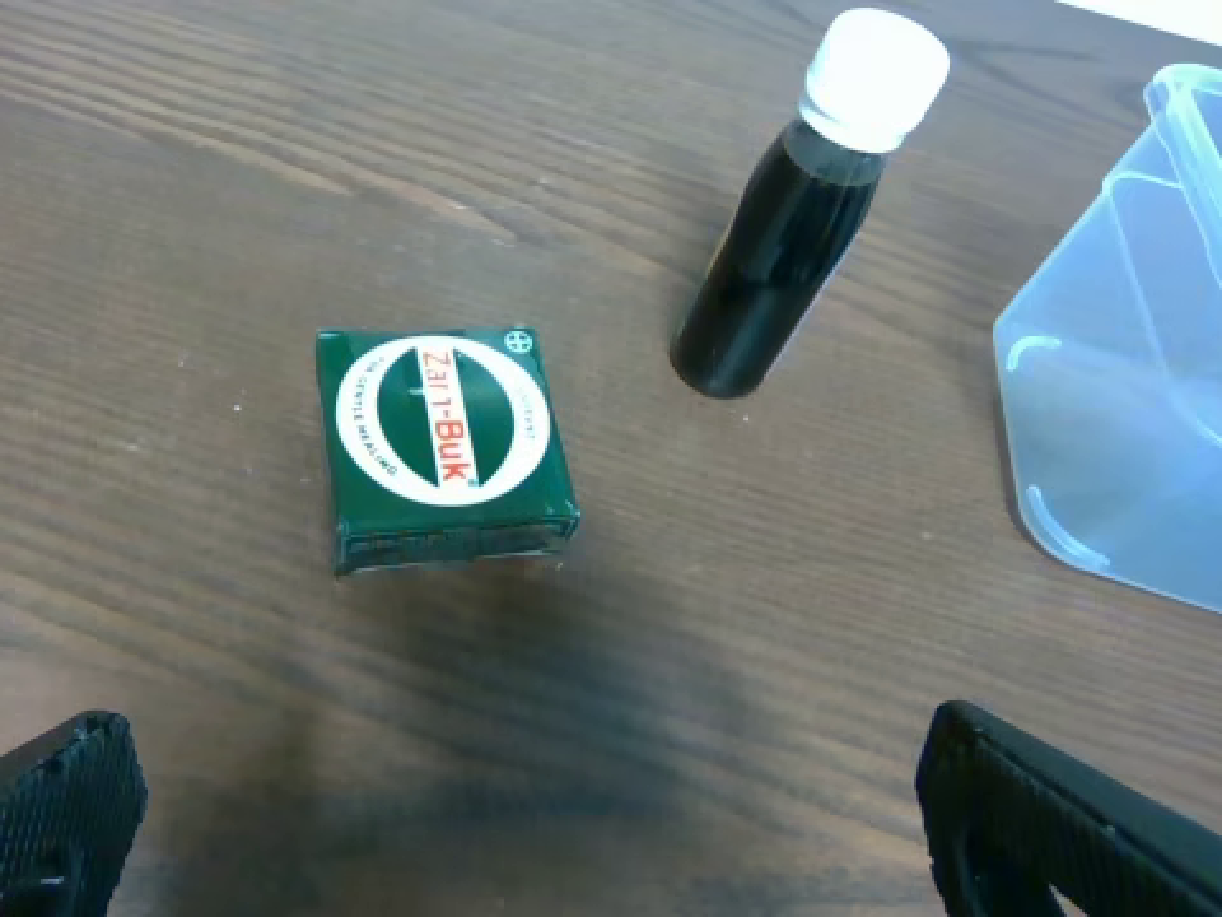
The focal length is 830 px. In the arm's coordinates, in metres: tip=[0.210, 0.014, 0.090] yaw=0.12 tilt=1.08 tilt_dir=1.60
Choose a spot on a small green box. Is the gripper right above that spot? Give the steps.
Small green box: at (449, 480)
Spot straight below the gripper: (416, 887)
Offset right in the picture ≈ -0.001 m
Offset up in the picture ≈ 0.088 m
Picture right, in the arm's axes = (cos(yaw), sin(yaw)) = (cos(0.12), sin(0.12)) = (0.993, 0.120)
Picture up, in the arm's axes = (-sin(yaw), cos(yaw)) = (-0.120, 0.993)
Move = offset right * picture right + offset up * picture up = -0.001 * (0.993, 0.120) + 0.088 * (-0.120, 0.993) = (-0.012, 0.087) m
Goal = tip + move = (0.210, 0.014) + (-0.012, 0.087) = (0.198, 0.101) m
Distance to move = sqrt((-0.012)^2 + 0.087^2) = 0.088 m
Lined up (within 0.02 m)? 0.088 >= 0.02, so no
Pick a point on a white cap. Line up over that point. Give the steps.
White cap: at (879, 64)
Spot straight below the gripper: (416, 887)
Offset right in the picture ≈ 0.087 m
Offset up in the picture ≈ 0.161 m
Picture right, in the arm's axes = (cos(yaw), sin(yaw)) = (cos(0.12), sin(0.12)) = (0.993, 0.120)
Picture up, in the arm's axes = (-sin(yaw), cos(yaw)) = (-0.120, 0.993)
Move = offset right * picture right + offset up * picture up = 0.087 * (0.993, 0.120) + 0.161 * (-0.120, 0.993) = (0.067, 0.170) m
Goal = tip + move = (0.210, 0.014) + (0.067, 0.170) = (0.277, 0.184) m
Distance to move = sqrt(0.067^2 + 0.170^2) = 0.183 m
Lined up before moving (within 0.02 m)? 0.183 >= 0.02, so no
